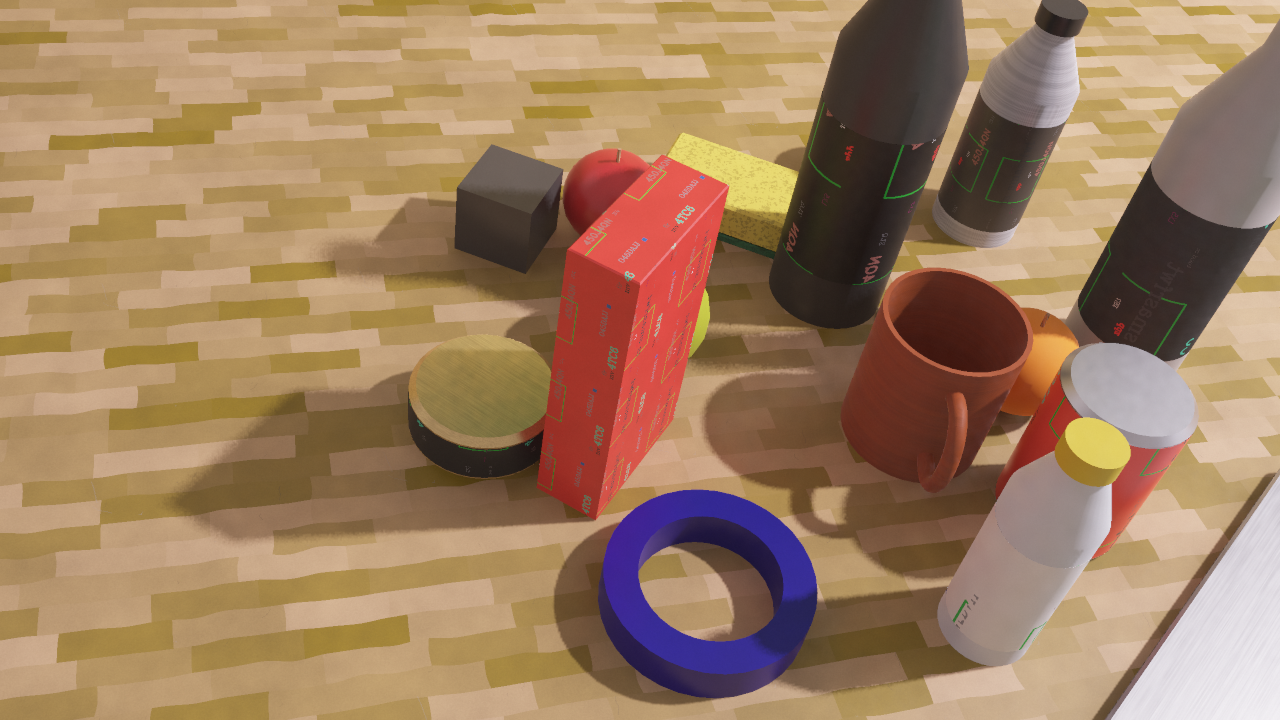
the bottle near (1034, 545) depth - 59.1cm.
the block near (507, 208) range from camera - 78.5cm.
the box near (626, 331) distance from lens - 58.5cm.
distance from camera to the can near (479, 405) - 69.0cm.
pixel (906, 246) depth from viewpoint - 89.1cm.
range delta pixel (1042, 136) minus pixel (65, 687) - 24.7cm.
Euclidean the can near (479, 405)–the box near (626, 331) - 13.9cm.
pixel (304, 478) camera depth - 68.4cm.
